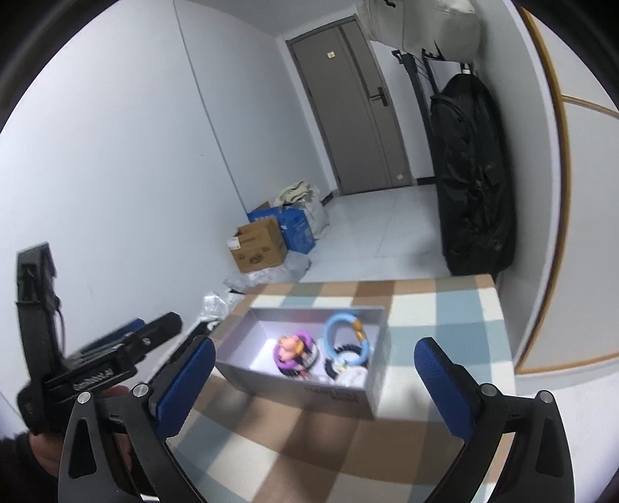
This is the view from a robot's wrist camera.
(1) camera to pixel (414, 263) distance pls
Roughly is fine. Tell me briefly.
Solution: About 4 feet from the camera.
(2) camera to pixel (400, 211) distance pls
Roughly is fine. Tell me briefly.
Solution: About 6 feet from the camera.
